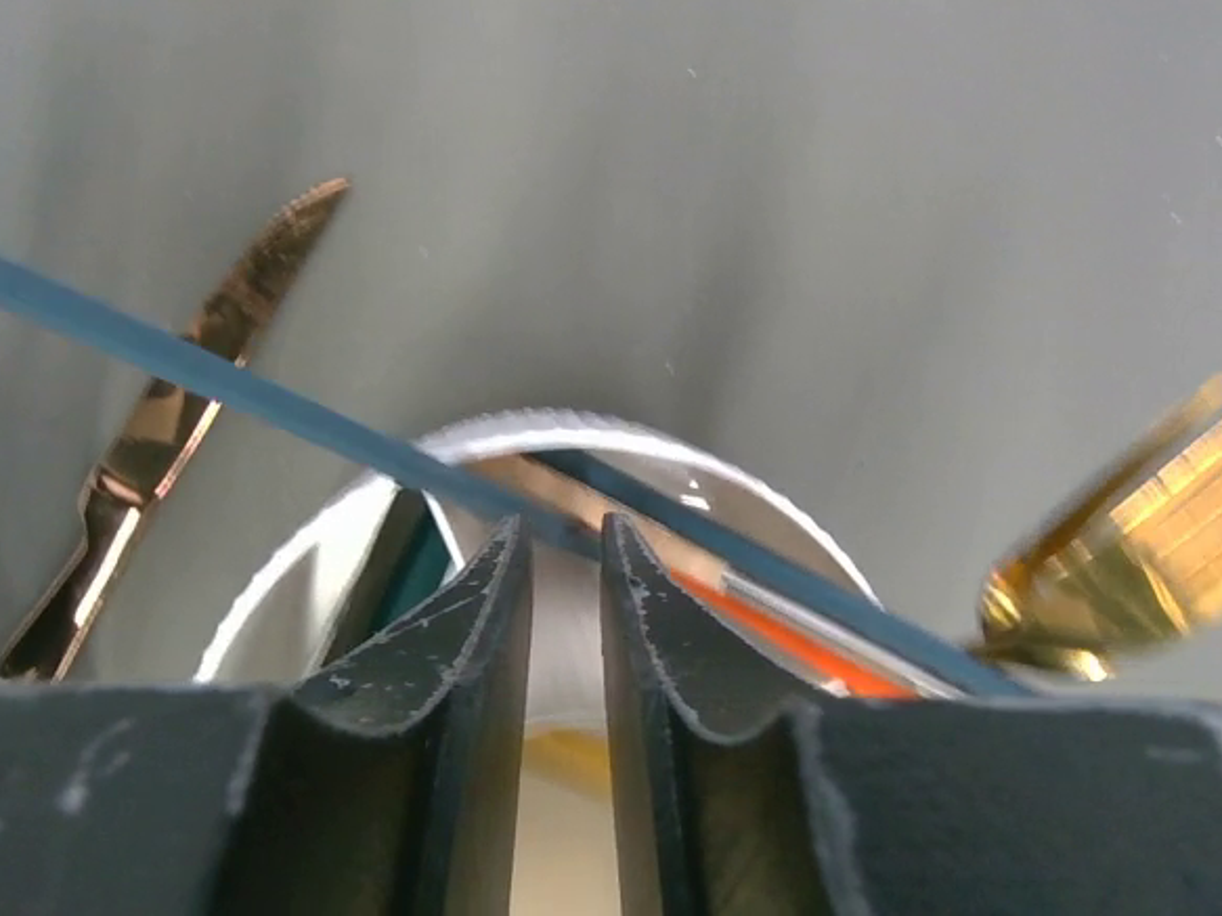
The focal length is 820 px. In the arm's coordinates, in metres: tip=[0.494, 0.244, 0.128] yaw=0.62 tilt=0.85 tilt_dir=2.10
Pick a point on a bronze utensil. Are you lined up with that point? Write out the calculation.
Bronze utensil: pixel (149, 455)
Going straight down, the gripper lands at: (535, 476)
Gap right in the picture: about -0.112 m
Gap up in the picture: about 0.007 m
Picture right, in the arm's axes = (cos(yaw), sin(yaw)) = (cos(0.62), sin(0.62)) = (0.814, 0.581)
Picture up, in the arm's axes = (-sin(yaw), cos(yaw)) = (-0.581, 0.814)
Move = gap right * picture right + gap up * picture up = -0.112 * (0.814, 0.581) + 0.007 * (-0.581, 0.814) = (-0.095, -0.059) m
Goal = tip + move = (0.494, 0.244) + (-0.095, -0.059) = (0.399, 0.185) m
Distance to move = sqrt((-0.095)^2 + (-0.059)^2) = 0.112 m
Lined up (within 0.02 m)? 0.112 >= 0.02, so no
